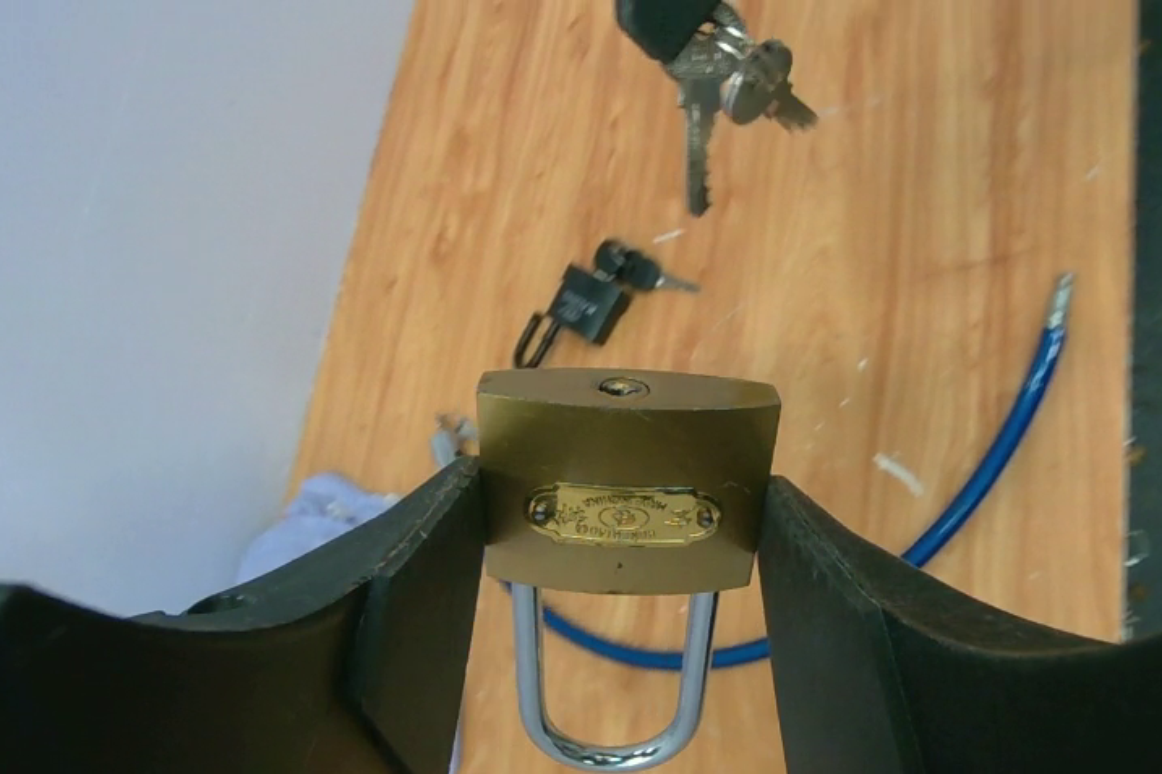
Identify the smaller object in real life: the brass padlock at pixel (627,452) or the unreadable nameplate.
the unreadable nameplate
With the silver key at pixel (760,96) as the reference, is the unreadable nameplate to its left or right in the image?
left
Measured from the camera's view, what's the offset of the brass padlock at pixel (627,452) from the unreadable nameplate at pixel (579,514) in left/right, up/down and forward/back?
right: 0.009 m; up: 0.012 m; back: 0.004 m
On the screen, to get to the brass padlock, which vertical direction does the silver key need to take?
down
